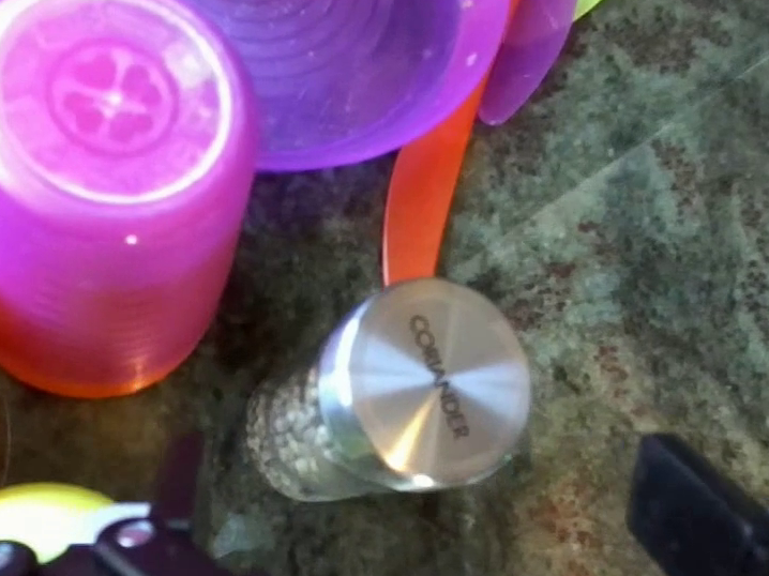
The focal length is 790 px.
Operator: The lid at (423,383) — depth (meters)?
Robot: approximately 0.159 m
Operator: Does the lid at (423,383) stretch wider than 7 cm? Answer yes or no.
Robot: no
